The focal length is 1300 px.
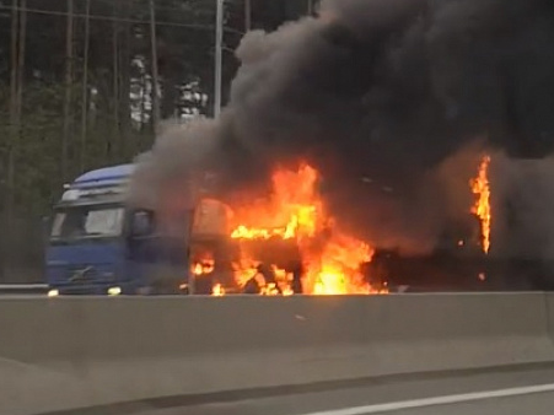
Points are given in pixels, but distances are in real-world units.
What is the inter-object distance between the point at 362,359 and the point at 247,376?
4.57 feet

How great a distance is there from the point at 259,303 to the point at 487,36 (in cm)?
1087

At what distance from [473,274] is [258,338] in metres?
9.83

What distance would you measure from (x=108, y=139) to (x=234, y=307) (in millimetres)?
21317

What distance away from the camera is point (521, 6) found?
19.5 m

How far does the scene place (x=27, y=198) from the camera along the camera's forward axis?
2770 cm

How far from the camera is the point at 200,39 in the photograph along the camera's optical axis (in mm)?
32614

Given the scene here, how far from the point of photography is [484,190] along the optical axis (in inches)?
775

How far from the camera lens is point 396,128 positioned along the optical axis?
2002cm

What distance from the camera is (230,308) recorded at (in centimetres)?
990

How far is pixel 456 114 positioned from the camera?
1953 cm

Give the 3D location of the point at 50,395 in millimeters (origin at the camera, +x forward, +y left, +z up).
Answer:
(8174, 1422, -1187)

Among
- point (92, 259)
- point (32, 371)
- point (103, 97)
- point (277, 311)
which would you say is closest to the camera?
point (32, 371)

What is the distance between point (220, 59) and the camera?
30.3 m

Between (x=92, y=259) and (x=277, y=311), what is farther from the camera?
(x=92, y=259)

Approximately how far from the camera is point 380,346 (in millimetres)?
11016

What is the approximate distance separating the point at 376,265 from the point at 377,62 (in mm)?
3736

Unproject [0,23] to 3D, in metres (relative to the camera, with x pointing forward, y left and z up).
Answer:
(30.82, 6.55, 4.35)

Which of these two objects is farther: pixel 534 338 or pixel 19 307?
pixel 534 338

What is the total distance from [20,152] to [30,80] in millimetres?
2558

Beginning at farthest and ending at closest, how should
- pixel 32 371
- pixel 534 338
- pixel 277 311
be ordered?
pixel 534 338, pixel 277 311, pixel 32 371

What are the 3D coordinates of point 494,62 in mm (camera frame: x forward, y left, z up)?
(19842, -3290, 2203)
